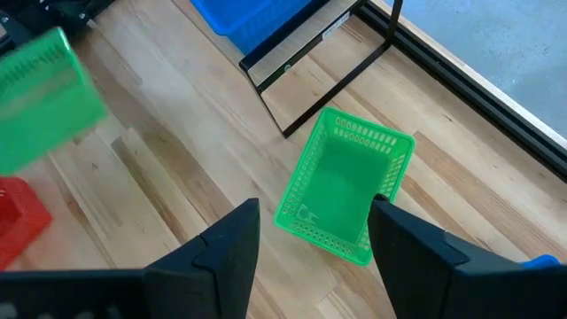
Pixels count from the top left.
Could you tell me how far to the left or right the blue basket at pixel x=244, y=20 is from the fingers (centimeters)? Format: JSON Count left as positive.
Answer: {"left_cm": 4.3}
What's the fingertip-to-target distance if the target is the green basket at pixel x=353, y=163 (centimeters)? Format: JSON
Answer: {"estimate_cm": 28.3}
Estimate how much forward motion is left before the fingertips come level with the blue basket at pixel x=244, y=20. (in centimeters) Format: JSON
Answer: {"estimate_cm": 13.3}
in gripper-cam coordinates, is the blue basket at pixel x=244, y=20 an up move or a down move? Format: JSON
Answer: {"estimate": "up"}
